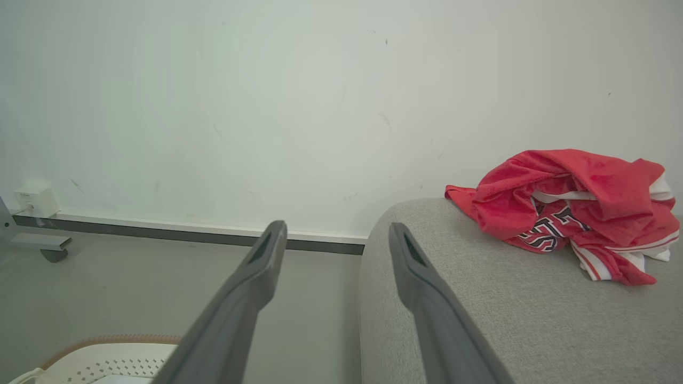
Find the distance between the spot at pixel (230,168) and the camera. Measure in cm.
72.5 cm.
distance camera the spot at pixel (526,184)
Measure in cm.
29.8 cm.
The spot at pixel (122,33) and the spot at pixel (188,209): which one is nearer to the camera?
The spot at pixel (122,33).
